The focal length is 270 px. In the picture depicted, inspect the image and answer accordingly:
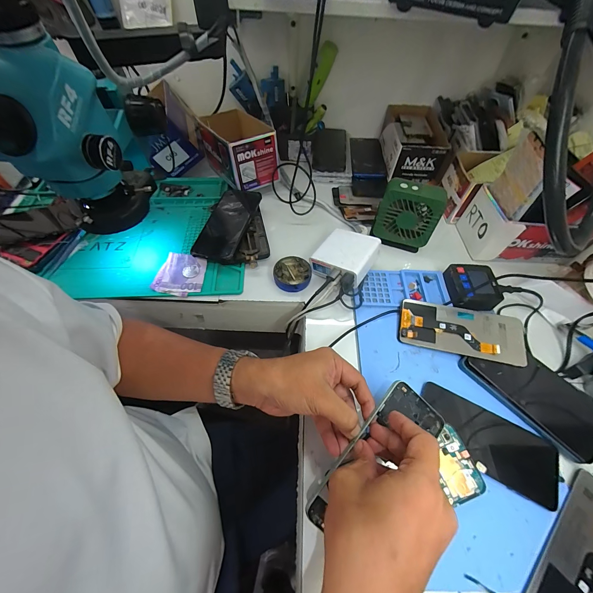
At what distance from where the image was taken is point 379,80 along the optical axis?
58.7cm

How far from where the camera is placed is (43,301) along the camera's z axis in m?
0.20

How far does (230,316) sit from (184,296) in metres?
0.09

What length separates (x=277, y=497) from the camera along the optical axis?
1.451ft

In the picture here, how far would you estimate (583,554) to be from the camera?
0.27m

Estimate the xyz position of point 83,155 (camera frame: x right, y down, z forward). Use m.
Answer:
(-0.210, -0.139, 0.265)

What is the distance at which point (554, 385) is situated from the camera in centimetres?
49.6

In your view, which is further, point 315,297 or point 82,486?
point 315,297

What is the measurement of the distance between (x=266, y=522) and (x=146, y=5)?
35.03 inches

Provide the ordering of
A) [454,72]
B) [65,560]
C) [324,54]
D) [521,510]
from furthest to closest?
[454,72] > [324,54] > [521,510] > [65,560]

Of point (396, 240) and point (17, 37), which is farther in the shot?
point (396, 240)

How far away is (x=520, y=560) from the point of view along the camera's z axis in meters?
0.27

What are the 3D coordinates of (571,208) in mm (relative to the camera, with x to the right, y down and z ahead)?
(413, -132, 400)

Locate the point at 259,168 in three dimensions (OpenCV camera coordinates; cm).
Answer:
(-7.0, -24.2, 50.5)

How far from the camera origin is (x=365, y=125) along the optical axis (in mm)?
689

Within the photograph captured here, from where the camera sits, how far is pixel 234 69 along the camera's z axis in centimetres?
52.3

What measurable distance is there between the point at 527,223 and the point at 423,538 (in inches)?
17.94

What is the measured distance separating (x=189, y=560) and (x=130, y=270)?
396 mm

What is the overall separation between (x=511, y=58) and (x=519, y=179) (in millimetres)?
350

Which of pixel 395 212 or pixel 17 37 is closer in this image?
pixel 17 37

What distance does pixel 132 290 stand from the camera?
42.4 centimetres

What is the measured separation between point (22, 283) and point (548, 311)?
64.3cm

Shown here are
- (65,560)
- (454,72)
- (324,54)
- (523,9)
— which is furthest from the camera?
(454,72)
